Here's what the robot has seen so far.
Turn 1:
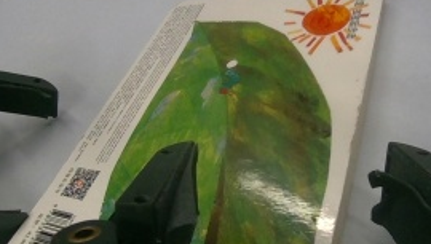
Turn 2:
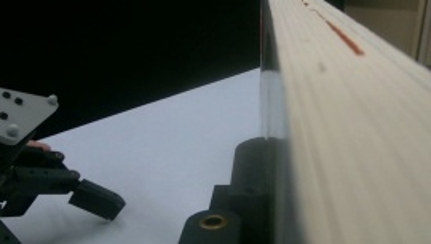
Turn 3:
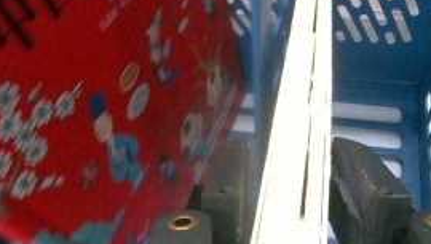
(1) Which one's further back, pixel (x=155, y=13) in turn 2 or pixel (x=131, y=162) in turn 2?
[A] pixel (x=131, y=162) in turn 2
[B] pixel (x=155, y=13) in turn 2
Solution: B
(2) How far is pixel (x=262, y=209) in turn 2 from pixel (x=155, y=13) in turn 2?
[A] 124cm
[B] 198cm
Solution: A
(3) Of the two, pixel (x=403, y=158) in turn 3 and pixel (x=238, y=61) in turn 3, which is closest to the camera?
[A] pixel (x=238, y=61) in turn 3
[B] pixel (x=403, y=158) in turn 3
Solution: B
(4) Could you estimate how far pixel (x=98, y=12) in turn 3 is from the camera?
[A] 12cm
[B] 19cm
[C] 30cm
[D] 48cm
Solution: A
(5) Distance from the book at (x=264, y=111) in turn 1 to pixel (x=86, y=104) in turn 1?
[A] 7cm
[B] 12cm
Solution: B
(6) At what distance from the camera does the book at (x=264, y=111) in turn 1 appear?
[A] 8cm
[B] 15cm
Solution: B
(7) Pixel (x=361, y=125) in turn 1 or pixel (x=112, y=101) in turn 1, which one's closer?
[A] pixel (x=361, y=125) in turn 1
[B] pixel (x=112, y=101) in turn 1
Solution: A
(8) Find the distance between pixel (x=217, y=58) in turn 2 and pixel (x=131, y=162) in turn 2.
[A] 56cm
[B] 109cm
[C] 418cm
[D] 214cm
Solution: B
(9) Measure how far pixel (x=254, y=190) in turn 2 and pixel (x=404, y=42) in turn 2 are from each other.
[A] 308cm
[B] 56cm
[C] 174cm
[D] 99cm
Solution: C
